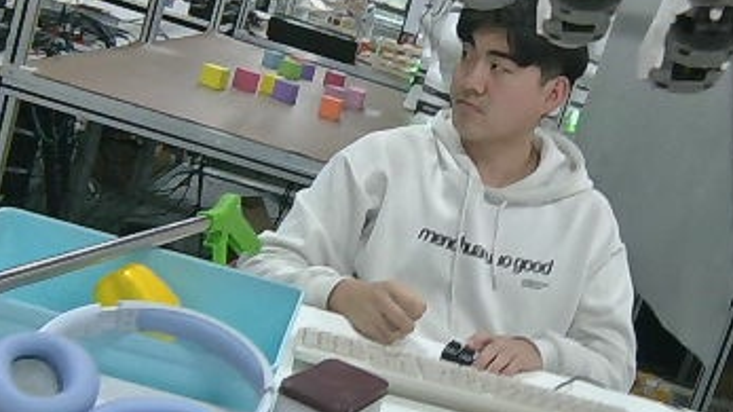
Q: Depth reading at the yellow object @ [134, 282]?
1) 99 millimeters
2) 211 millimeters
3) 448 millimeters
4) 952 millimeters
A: 4) 952 millimeters
